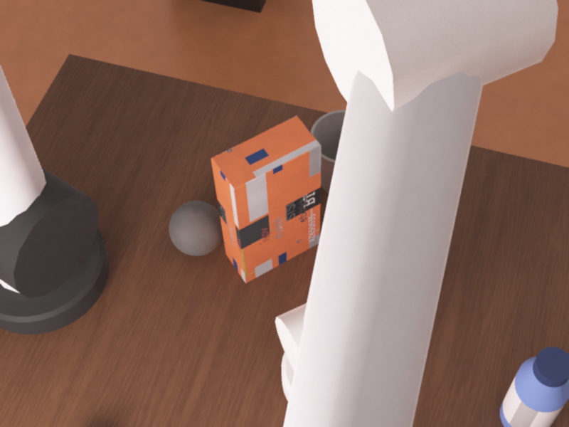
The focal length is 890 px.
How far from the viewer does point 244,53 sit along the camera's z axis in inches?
82.48

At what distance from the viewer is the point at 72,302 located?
0.856 metres

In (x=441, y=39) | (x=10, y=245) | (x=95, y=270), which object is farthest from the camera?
(x=95, y=270)

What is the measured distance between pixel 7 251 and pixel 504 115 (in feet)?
4.714

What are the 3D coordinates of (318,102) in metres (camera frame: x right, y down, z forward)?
(0.076, -0.250, 2.006)

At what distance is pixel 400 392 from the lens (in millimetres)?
349

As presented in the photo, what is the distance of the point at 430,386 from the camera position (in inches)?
32.87

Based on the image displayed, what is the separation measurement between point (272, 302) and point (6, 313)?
0.841 feet

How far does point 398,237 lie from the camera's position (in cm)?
34.0

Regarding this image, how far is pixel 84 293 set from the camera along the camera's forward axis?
861 mm

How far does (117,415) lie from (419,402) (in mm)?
283

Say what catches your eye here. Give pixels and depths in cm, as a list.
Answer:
- ball [195,228]: 87.6 cm
- bottle [538,391]: 73.0 cm
- box [269,197]: 80.1 cm

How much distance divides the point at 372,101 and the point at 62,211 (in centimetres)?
49.3

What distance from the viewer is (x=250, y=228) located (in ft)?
2.701

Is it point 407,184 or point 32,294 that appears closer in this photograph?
point 407,184

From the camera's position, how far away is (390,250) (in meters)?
0.341

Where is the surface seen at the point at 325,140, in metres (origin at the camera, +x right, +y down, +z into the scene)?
(0.043, -0.077, 0.943)

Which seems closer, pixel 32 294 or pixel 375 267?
pixel 375 267
